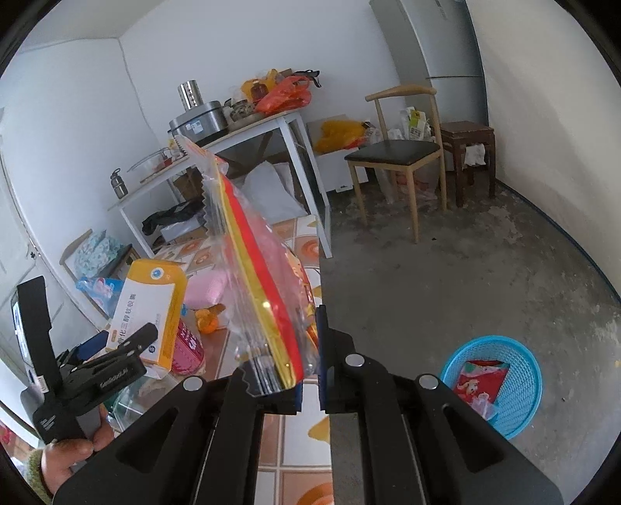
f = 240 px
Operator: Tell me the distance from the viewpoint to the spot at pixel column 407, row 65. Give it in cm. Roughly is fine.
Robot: 130 centimeters
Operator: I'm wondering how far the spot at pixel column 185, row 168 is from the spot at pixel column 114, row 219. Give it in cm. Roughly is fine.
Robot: 112 centimeters
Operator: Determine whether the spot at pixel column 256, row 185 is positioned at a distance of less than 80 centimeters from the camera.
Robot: No
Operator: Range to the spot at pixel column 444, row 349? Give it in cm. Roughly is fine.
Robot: 62 centimeters
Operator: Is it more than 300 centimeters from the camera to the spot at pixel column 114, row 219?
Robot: No
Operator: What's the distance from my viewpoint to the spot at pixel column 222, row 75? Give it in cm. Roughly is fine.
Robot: 167 centimeters
